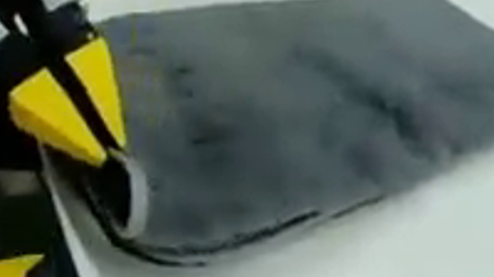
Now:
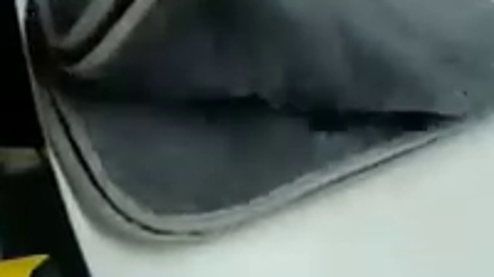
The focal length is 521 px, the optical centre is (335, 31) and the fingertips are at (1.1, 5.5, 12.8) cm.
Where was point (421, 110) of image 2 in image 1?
[422, 140]
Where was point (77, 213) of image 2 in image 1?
[75, 240]
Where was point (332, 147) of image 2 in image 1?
[333, 176]
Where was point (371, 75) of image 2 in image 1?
[371, 105]
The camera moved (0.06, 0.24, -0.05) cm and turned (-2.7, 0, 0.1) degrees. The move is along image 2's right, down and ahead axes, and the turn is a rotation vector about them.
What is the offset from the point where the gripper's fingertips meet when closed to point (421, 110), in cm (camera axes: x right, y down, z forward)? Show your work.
In image 1: (422, 140)
Lens distortion: small
With the camera's turn undone = (422, 140) rotated by (2.7, 0, -0.1) degrees = (421, 114)
Parallax in y = 114 - 110 = 4 px, too small to triangulate
Depth ≈ 29.8 cm
Right of the camera = (x - centre x) × depth / focal length = (421 - 335) × 29.8 / 521 = 4.9 cm
Down from the camera = (y - centre y) × depth / focal length = (110 - 31) × 29.8 / 521 = 4.5 cm
Offset = (right, down, depth) - fingertips = (4.9, 4.5, 29.8) - (1.1, 5.5, 12.8) = (3.8, -1.0, 17.0) cm
Between the fingers? no
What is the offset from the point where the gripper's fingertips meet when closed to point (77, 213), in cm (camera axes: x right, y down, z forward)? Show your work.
In image 1: (75, 240)
Lens distortion: too large to triangulate
Depth ≈ 19.6 cm
Right of the camera ≈ -11.2 cm
Down from the camera ≈ 7.9 cm
Offset = (right, down, depth) - fingertips = (-11.2, 7.9, 19.6) - (1.1, 5.5, 12.8) = (-12.3, 2.4, 6.8) cm
Between the fingers? no
